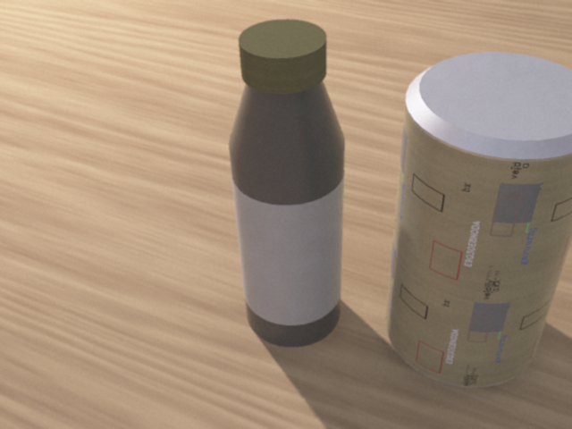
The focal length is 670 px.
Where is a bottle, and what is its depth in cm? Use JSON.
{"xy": [288, 184], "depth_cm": 24.1}
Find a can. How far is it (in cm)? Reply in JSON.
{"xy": [480, 215], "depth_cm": 21.9}
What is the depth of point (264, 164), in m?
0.238
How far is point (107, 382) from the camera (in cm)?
28.8
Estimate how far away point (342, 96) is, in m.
0.464
